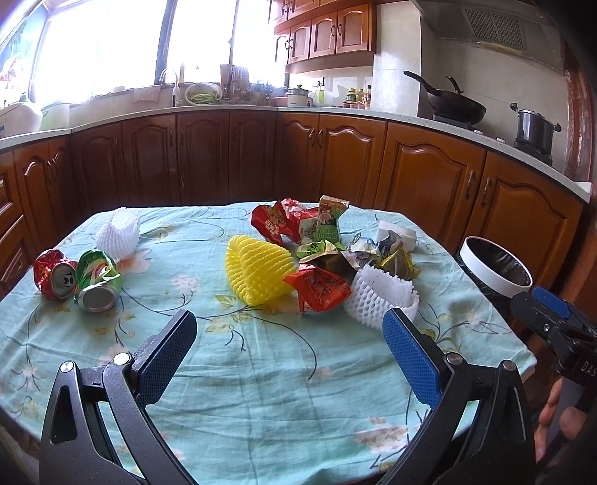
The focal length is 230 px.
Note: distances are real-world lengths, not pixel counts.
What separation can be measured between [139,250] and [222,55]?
7.135ft

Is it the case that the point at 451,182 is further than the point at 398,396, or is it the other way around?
the point at 451,182

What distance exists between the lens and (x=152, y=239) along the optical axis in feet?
1.212

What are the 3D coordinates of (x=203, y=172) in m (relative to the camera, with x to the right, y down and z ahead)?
(-0.565, -0.492, 1.425)

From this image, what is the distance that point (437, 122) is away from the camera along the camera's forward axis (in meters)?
0.655

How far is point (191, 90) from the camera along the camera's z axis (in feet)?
4.708

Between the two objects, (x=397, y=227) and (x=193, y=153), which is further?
(x=193, y=153)

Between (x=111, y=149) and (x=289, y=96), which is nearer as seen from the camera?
(x=111, y=149)

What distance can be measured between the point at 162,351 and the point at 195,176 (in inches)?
60.48

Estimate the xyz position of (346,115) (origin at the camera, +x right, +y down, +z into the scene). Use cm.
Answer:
(30.6, -67.1, 102.9)

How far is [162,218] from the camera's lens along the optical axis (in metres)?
0.445

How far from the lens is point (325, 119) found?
1151 mm

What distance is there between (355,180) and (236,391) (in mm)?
1121

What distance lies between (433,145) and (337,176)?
0.582m

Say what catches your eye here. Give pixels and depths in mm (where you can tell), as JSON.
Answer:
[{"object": "wok", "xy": [452, 105], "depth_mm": 692}, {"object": "yellow foam net", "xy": [256, 270]}, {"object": "light green floral cloth", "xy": [260, 373], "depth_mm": 184}, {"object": "white foam net", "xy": [380, 299]}, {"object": "green carton", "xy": [325, 224], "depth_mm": 374}, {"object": "red snack wrapper", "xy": [318, 290], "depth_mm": 245}]

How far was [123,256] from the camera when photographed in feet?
0.992

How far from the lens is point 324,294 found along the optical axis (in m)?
0.245

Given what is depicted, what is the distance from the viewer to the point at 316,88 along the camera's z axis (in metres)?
1.803
